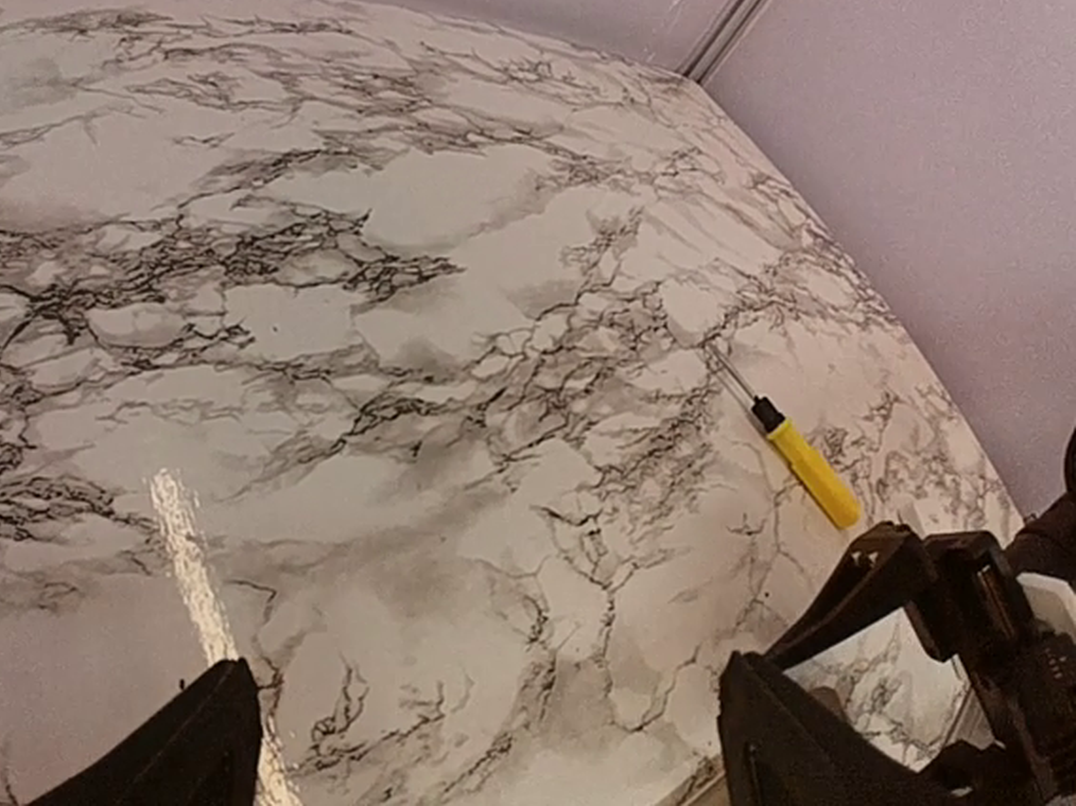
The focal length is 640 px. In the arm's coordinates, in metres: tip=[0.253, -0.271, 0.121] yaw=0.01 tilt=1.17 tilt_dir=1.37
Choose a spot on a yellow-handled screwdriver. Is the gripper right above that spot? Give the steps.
Yellow-handled screwdriver: at (831, 492)
Going straight down, the gripper lands at: (328, 749)
Error right in the picture ≈ 0.276 m
Error up in the picture ≈ 0.141 m
Picture right, in the arm's axes = (cos(yaw), sin(yaw)) = (cos(0.01), sin(0.01)) = (1.000, 0.010)
Picture up, in the arm's axes = (-sin(yaw), cos(yaw)) = (-0.010, 1.000)
Move = error right · picture right + error up · picture up = 0.276 · (1.000, 0.010) + 0.141 · (-0.010, 1.000) = (0.275, 0.144) m
Target = tip + move = (0.253, -0.271) + (0.275, 0.144) = (0.528, -0.127) m
Length of the move = √(0.275² + 0.144²) = 0.310 m
Lined up (within 0.02 m)? 0.310 ≥ 0.02, so no
